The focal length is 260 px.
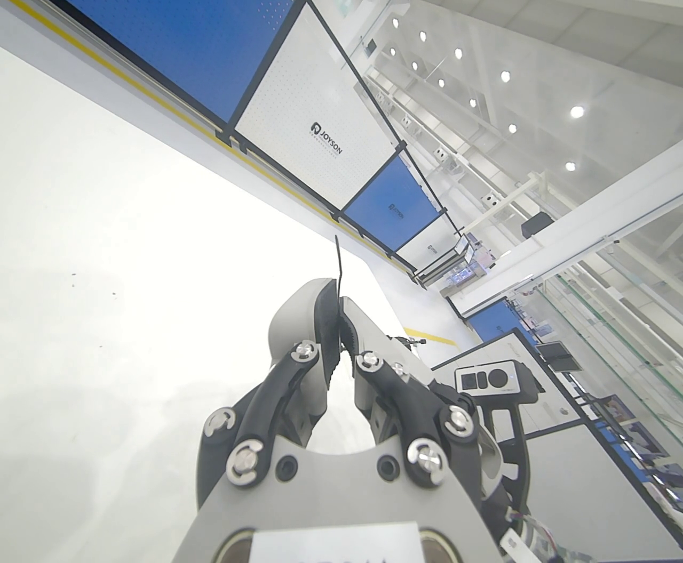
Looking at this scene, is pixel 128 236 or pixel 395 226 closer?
pixel 128 236

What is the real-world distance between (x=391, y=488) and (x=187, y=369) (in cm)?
21.9

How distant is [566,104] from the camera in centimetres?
321.6

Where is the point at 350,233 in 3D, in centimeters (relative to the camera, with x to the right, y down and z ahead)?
(14.8, -69.5, 268.4)

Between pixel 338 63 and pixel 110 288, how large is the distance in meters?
2.175

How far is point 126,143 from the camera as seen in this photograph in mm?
319

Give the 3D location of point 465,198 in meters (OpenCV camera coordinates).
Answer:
(2.566, -1.962, 4.788)

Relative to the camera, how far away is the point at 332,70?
1659mm

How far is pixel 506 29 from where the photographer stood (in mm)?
3245

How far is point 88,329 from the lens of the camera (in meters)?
0.181

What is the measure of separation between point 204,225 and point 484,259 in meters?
4.121

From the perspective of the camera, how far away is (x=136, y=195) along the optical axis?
28.4 centimetres

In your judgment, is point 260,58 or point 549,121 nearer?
point 260,58

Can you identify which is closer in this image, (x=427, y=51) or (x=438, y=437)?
(x=438, y=437)

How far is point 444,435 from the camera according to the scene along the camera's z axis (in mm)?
67

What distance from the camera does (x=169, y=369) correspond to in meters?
0.207

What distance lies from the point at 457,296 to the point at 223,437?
13.961 ft

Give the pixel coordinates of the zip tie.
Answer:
(339,260)
